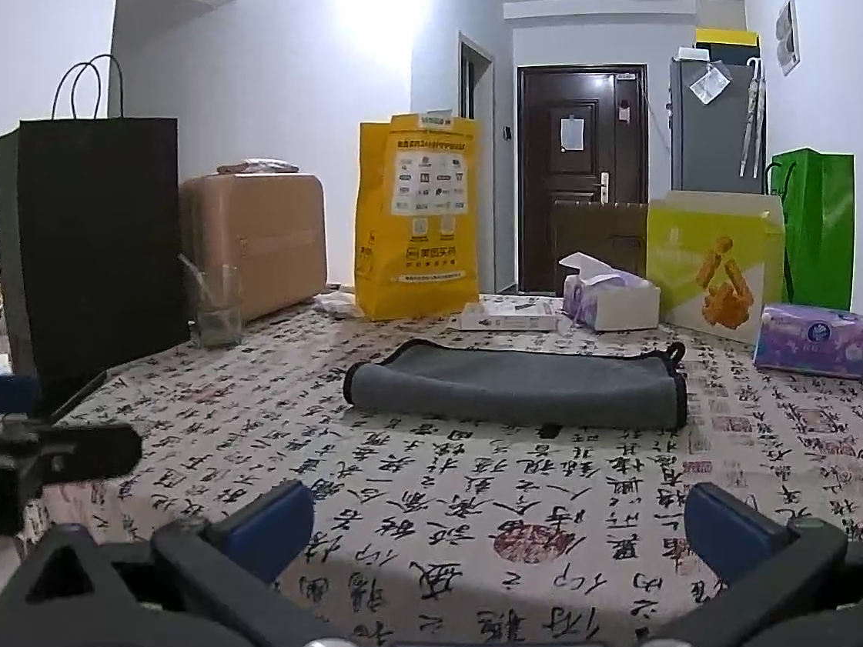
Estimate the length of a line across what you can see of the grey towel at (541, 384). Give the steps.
Physical size ≈ 29.0 cm
Edges: (344, 382), (685, 386)
Apparent size = √((685 - 344)² + (386 - 382)²) = 341 px
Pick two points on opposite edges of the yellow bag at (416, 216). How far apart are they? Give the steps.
Physical size ≈ 18.9 cm
Edges: (356, 217), (475, 216)
Apparent size = √((475 - 356)² + (217 - 216)²) = 119 px
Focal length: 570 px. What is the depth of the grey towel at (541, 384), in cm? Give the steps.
Distance from the camera = focal length × physical size / apparent size = 570 × 29.0 / 341 = 48.5 cm
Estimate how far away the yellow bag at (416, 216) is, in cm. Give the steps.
Distance from the camera = focal length × physical size / apparent size = 570 × 18.9 / 119 = 90.5 cm
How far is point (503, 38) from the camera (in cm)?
460.5
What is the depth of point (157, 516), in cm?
32.4
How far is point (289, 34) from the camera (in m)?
3.040
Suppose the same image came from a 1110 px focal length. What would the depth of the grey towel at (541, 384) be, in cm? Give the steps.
Distance from the camera = focal length × physical size / apparent size = 1110 × 29.0 / 341 = 94.4 cm
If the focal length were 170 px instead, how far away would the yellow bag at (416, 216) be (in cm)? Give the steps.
Distance from the camera = focal length × physical size / apparent size = 170 × 18.9 / 119 = 27.0 cm
